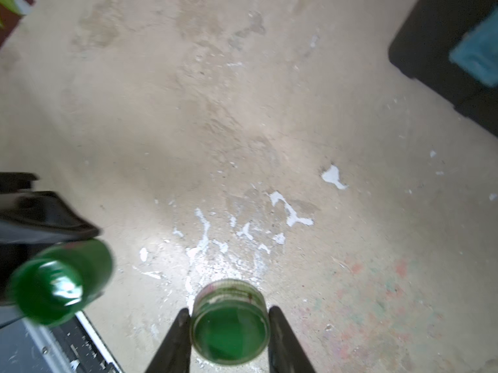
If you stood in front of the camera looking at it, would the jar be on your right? yes
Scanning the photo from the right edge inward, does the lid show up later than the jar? no
